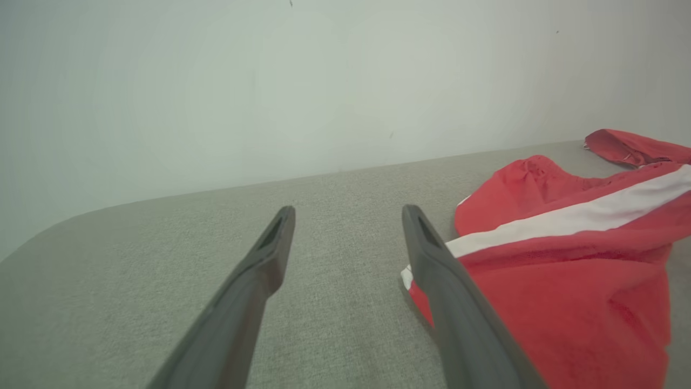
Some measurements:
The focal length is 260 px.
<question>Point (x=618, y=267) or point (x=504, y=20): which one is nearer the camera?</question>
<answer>Point (x=618, y=267).</answer>
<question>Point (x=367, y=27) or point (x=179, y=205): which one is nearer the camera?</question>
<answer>Point (x=179, y=205).</answer>
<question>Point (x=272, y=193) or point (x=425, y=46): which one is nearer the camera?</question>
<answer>Point (x=272, y=193).</answer>
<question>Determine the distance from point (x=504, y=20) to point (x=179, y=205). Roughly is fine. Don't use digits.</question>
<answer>Seventy centimetres.</answer>
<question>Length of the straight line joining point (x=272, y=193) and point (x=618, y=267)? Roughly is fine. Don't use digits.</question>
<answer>Thirty-five centimetres.</answer>
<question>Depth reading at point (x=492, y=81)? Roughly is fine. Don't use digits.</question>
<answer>Fifty-nine centimetres.</answer>
